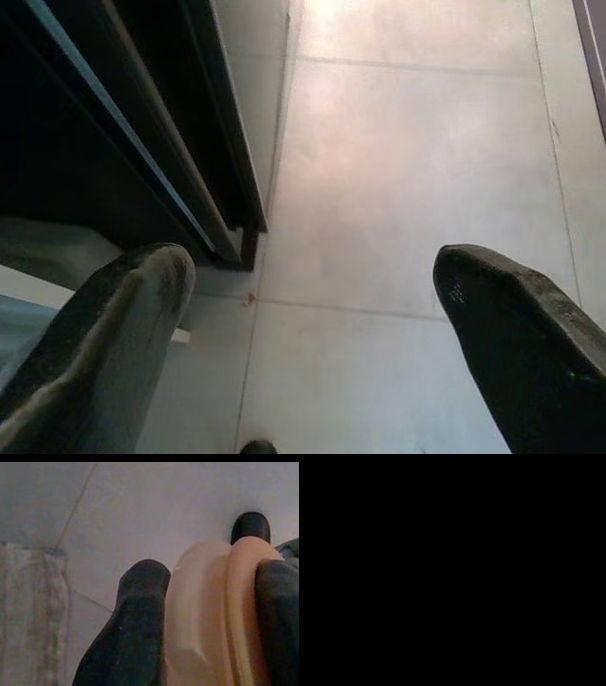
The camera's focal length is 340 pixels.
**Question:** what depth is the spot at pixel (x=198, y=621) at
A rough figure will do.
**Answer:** 0.07 m

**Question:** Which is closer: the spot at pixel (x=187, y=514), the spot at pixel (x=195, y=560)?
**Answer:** The spot at pixel (x=195, y=560)

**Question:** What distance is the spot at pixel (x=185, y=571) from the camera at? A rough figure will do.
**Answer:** 0.09 m

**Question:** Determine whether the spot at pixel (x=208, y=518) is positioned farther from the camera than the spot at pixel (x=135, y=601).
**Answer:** Yes

